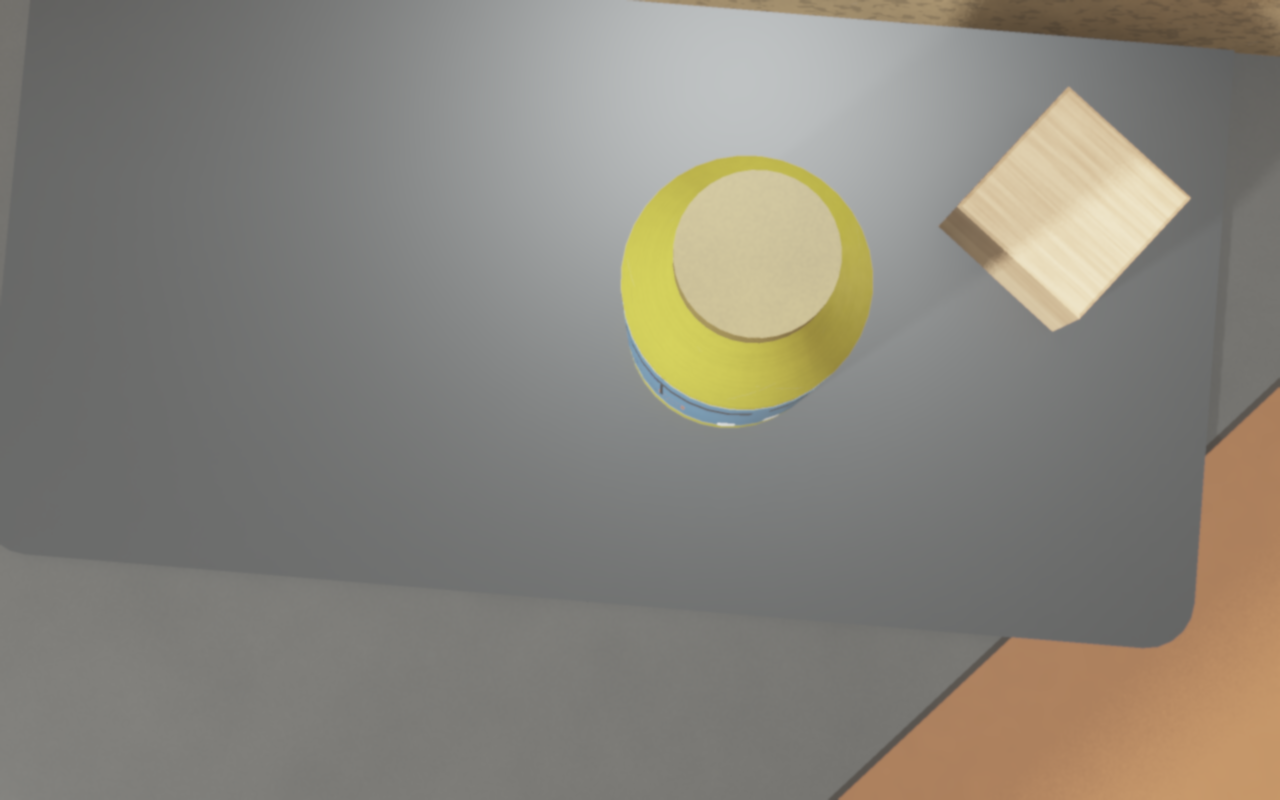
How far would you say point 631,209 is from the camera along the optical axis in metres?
0.575

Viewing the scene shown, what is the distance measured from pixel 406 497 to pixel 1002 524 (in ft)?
0.474

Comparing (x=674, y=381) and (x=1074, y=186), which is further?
(x=1074, y=186)

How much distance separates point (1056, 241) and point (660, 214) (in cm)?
12.1

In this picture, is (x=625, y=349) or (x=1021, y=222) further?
(x=625, y=349)

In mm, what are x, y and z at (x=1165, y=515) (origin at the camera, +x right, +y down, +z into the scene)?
(127, 28, 570)

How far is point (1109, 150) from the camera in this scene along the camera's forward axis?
0.537 m

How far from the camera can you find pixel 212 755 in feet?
1.875

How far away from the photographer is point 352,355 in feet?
1.881

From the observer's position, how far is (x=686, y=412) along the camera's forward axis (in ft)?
1.781

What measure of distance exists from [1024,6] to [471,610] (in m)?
0.195

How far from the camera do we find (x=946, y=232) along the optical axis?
0.572m

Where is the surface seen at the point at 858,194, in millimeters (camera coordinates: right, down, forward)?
(53, -50, 575)

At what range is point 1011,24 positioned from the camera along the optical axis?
56.8 centimetres

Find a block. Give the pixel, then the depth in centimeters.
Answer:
(1064,211), 53.6 centimeters

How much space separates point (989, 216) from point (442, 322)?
135mm

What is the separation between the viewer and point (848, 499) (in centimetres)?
57.1

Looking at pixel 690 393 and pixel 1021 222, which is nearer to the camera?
pixel 690 393
